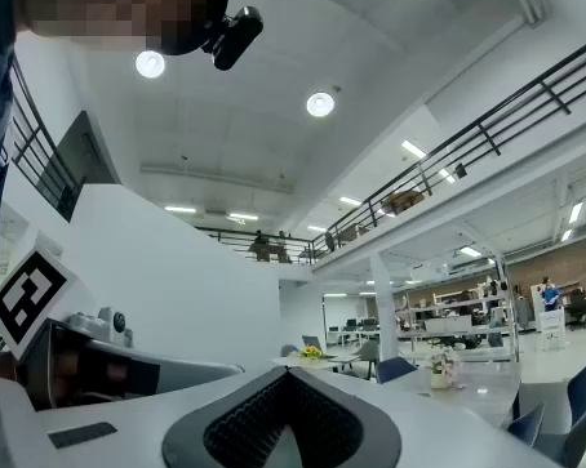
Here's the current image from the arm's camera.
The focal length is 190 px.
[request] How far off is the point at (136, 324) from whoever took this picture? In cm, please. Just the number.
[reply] 155.5
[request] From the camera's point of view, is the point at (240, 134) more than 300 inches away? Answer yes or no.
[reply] no
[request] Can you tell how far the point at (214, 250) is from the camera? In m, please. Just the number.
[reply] 2.912
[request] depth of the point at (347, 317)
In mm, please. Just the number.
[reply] 6352
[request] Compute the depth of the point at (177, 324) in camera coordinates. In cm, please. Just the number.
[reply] 192.7
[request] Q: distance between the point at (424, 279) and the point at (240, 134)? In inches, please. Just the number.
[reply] 210.4
